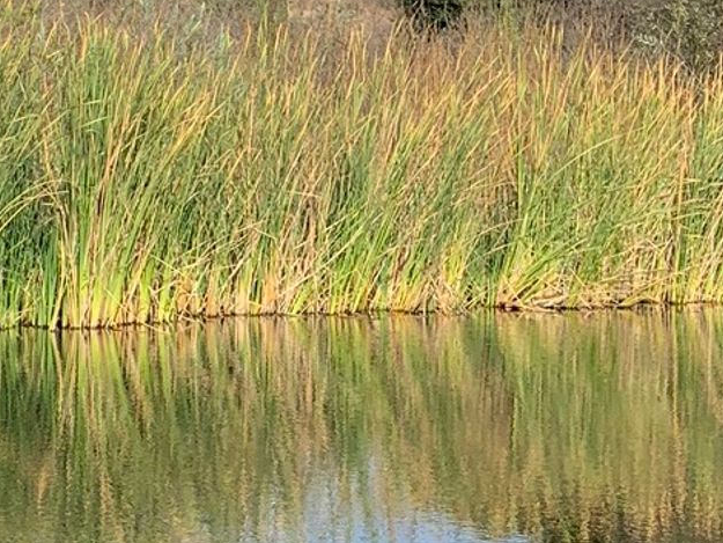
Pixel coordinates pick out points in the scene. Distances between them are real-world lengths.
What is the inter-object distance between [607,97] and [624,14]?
9005 millimetres

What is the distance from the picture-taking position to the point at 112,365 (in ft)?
24.6

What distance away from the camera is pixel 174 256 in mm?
8758

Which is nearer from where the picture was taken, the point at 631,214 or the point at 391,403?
the point at 391,403

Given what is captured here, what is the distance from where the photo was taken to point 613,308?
10294 mm

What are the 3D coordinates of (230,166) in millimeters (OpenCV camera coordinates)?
(-525, -423, 8785)

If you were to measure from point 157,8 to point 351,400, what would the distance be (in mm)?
3367

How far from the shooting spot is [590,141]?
9.91m

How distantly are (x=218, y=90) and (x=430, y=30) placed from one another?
4.05 m

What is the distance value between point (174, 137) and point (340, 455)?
10.4ft

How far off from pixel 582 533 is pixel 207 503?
857mm

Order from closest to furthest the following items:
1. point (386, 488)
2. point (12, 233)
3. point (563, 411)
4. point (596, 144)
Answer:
point (386, 488), point (563, 411), point (12, 233), point (596, 144)

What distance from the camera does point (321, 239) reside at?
928 cm

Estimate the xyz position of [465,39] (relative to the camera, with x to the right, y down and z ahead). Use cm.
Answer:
(52, -115, 1081)

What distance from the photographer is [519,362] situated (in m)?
7.86

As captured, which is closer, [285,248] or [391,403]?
[391,403]

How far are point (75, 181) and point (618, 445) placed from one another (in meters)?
3.06

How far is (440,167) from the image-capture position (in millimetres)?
9440

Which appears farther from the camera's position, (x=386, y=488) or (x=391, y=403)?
(x=391, y=403)

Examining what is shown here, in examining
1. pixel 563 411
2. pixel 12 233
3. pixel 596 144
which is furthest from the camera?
pixel 596 144

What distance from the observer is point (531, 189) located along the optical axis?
9.77 meters

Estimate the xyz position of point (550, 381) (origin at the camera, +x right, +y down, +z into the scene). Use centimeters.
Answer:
(63, 37, 730)

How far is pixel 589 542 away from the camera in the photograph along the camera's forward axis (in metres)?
4.58
